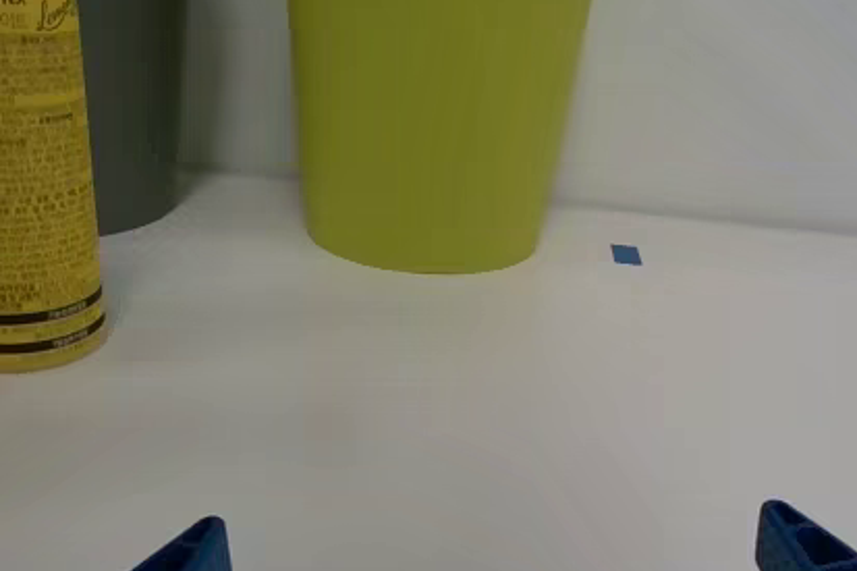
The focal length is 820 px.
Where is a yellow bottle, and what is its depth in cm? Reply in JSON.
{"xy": [42, 171], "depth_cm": 31.5}
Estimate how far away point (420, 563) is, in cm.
26.5
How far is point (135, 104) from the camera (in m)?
0.483
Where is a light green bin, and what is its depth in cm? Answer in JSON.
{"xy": [443, 48], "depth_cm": 43.2}
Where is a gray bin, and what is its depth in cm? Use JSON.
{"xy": [104, 3], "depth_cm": 43.9}
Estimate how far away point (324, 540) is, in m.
0.270
